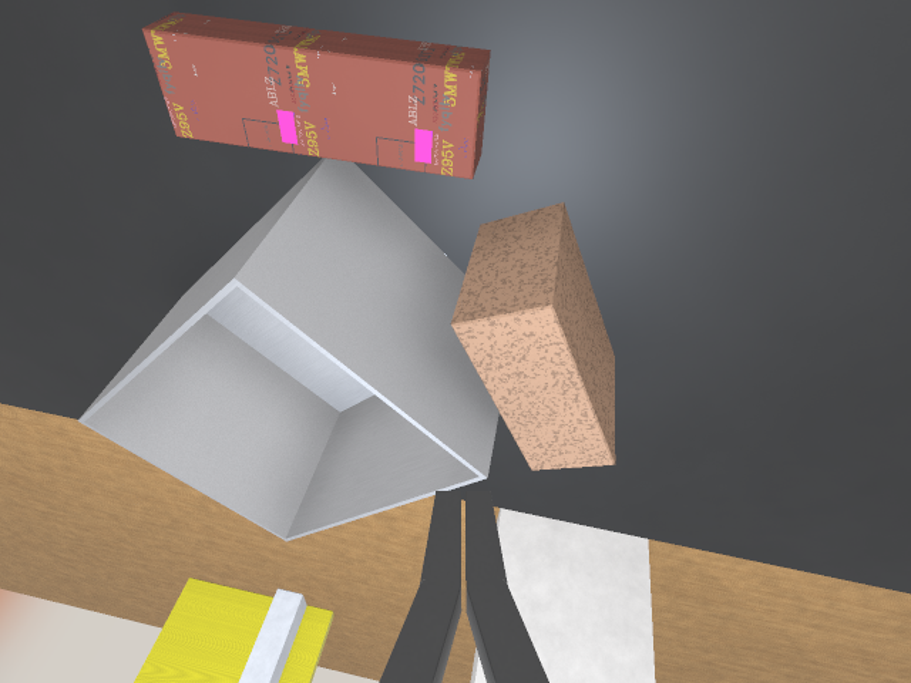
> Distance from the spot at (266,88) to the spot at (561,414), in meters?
0.172
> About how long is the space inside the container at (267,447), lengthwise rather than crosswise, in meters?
0.150
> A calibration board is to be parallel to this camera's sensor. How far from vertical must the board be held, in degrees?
44
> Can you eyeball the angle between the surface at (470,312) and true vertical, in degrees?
0
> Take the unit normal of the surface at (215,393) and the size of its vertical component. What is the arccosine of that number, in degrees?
90
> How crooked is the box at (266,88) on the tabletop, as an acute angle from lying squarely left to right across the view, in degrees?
3
